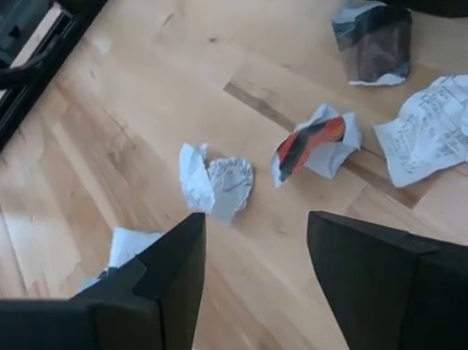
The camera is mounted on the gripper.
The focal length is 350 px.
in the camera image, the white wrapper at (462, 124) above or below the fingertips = above
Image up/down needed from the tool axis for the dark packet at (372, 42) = up
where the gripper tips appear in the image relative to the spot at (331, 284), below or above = above
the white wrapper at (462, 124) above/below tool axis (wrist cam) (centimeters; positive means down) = -0.7
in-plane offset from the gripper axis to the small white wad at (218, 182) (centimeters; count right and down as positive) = -1.5, 5.0
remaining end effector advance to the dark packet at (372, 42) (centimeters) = 16.3
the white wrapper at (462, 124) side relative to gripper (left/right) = right
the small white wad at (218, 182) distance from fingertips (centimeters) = 15.8
